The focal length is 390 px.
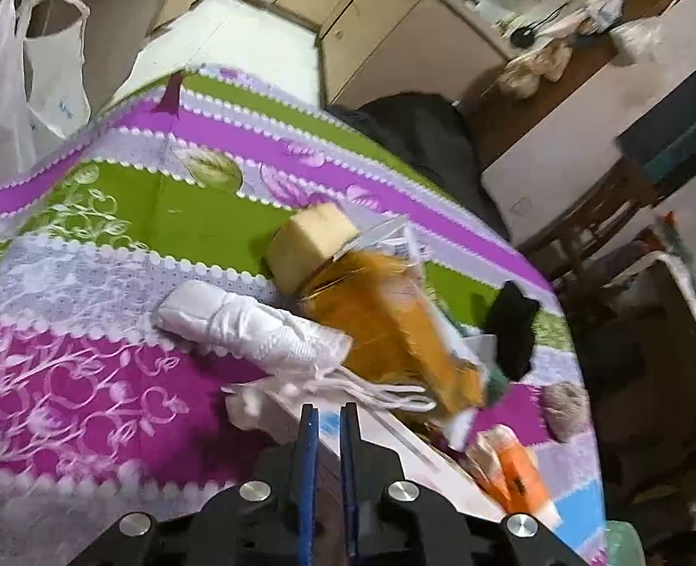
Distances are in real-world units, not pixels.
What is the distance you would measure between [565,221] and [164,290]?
186.1 cm

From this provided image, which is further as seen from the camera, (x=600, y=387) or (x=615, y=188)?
(x=615, y=188)

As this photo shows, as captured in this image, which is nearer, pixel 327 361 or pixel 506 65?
pixel 327 361

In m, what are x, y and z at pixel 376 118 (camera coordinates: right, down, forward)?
(0.109, -0.600, 1.319)

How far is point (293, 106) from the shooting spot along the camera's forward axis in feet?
1.208

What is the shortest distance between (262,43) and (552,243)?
1875mm

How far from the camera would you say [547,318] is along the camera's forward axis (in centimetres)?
48.0

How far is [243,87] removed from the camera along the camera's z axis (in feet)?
1.099

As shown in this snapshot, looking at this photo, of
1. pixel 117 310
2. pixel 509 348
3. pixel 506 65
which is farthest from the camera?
pixel 506 65

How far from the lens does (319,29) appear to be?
8.068 feet

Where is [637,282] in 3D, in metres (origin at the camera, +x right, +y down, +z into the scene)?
(1.109, -0.031, 1.178)

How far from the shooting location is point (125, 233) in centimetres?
17.9

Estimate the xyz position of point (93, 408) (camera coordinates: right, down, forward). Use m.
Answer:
(-0.103, 0.049, 0.127)

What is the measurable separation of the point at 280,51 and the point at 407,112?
44.09 inches

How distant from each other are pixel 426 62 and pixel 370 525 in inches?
64.61

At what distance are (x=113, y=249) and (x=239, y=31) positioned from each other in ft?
7.230

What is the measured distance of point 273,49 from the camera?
1871mm

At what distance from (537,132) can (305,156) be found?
1.359m

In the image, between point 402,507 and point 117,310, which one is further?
point 117,310

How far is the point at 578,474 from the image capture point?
1.081 feet

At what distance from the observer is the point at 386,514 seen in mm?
71

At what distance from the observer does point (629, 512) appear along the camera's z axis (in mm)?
1195

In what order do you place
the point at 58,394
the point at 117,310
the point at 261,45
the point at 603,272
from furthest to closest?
the point at 261,45
the point at 603,272
the point at 117,310
the point at 58,394
